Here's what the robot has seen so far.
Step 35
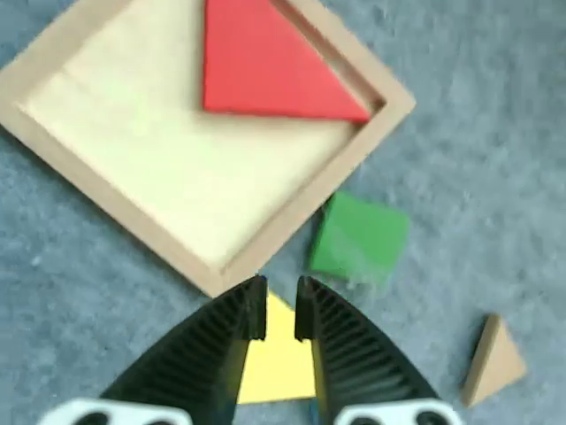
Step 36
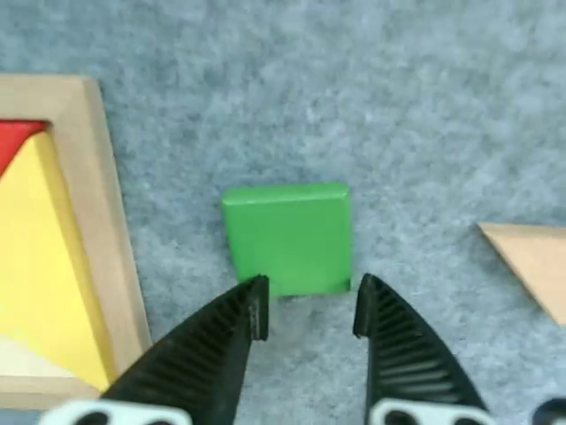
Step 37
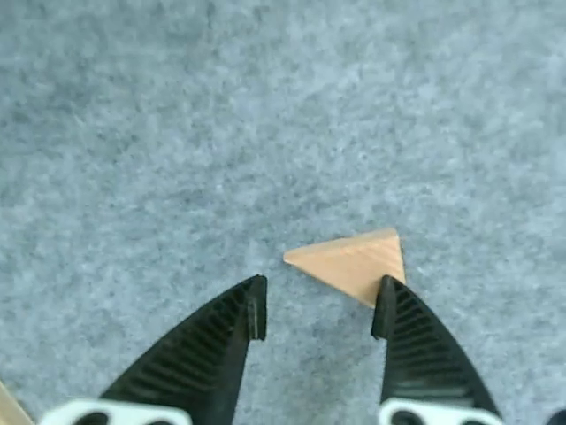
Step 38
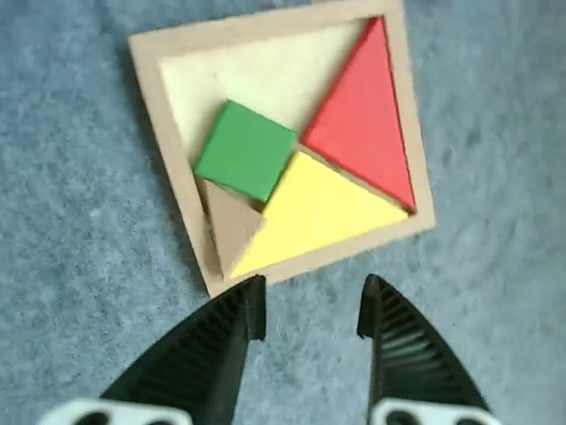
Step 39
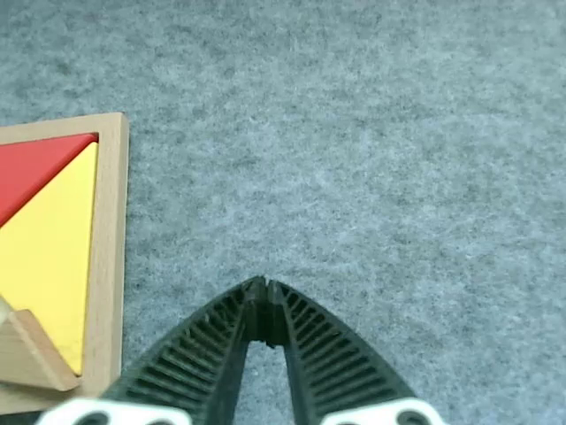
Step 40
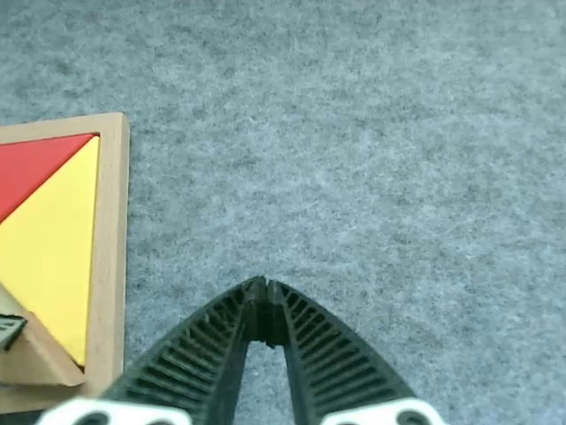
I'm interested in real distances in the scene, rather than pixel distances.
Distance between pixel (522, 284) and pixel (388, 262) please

50 mm.

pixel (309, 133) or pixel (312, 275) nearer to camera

Pixel (312, 275).

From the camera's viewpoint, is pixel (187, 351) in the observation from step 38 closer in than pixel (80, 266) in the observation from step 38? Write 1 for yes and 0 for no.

1

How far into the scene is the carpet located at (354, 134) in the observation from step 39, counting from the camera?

178 mm.

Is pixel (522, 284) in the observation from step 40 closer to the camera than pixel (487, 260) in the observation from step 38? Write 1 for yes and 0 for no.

1

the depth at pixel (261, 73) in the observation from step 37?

98 mm.

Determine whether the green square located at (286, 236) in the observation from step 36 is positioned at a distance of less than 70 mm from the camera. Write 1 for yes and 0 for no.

0

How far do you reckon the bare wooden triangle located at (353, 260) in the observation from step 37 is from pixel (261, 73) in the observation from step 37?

55 mm.

